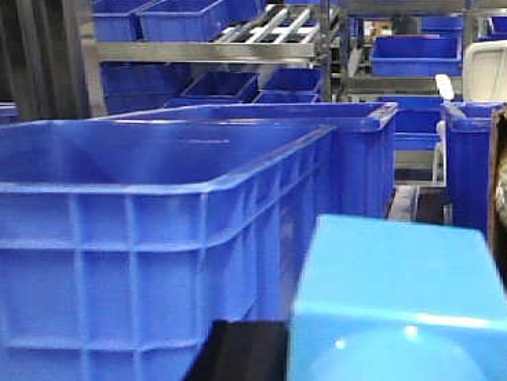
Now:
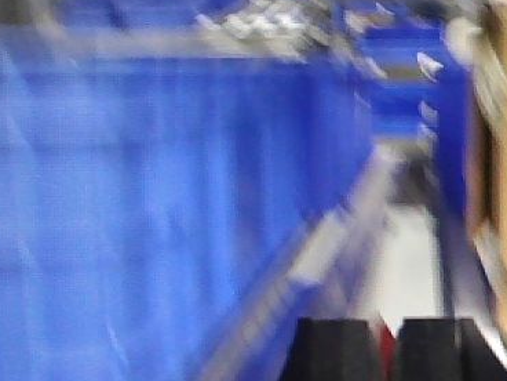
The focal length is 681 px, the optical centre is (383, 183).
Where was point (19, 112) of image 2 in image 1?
[126, 228]
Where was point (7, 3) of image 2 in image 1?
[49, 36]
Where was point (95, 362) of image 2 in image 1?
out of view
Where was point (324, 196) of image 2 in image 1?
hidden
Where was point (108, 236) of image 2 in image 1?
[189, 324]
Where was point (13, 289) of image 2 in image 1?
[110, 366]
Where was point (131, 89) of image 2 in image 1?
[214, 206]
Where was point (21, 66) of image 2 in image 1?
[130, 193]
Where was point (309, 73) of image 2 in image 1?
[335, 128]
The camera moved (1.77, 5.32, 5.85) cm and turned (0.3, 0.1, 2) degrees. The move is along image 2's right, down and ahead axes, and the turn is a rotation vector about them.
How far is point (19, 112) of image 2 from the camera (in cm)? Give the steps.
In image 1: (126, 228)
Lens distortion: small
With the camera's turn undone = (126, 228) rotated by (-0.3, -0.1, -2) degrees = (126, 241)
Disparity in y = 241 - 112 = 129 px
Pixels from centre = 241 - 183 = 58 px
Depth = (focal length * move down - pixels from centre * move ahead) / disparity = (681 * 5.32 - 58 * 5.85) / 129 = (3622.92 - 339.3) / 129 = 3283.62 / 129 = 25.5 cm
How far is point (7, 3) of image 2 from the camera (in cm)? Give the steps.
In image 1: (49, 36)
Lens distortion: small
With the camera's turn undone = (49, 36) rotated by (-0.3, -0.1, -2) degrees = (43, 51)
Disparity in y = 51 - 3 = 48 px
Pixels from centre = 51 - 183 = -132 px
Depth = (focal length * move down - pixels from centre * move ahead) / disparity = (681 * 5.32 - (-132) * 5.85) / 48 = (3622.92 - (-772.2)) / 48 = 4395.12 / 48 = 91.6 cm
